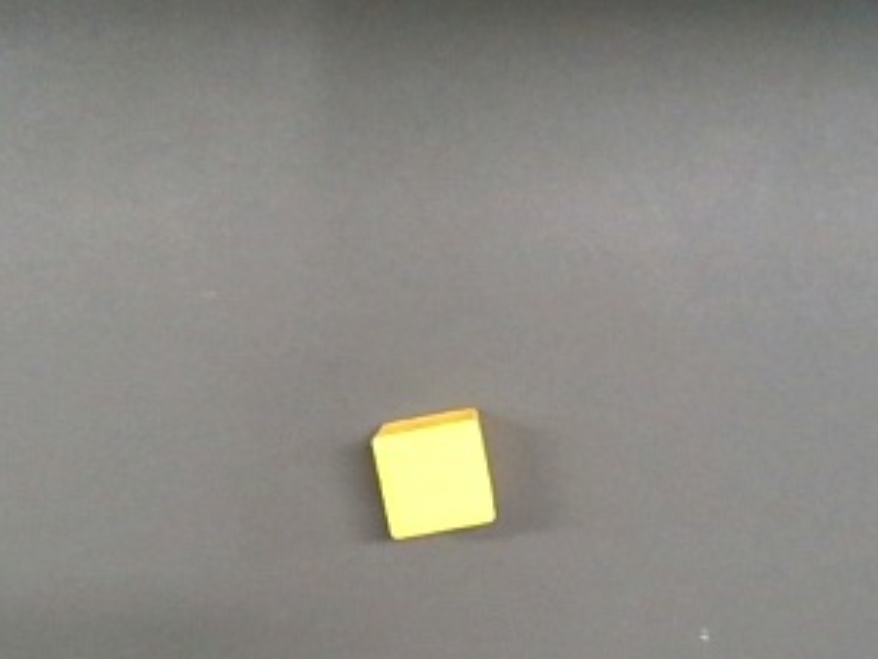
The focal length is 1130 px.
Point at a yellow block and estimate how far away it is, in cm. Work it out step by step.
Position in the image: (433, 459)
Edge pixels: (423, 419), (444, 530)
Apparent size = √((444 − 423)² + (530 − 419)²) = 113 px
Physical size ≈ 5.4 cm
Distance = focal length × physical size ÷ apparent size = 1130 × 5.4 ÷ 113 = 54.0 cm
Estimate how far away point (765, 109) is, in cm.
55.6
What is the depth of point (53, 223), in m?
0.578
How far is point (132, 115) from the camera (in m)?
0.570
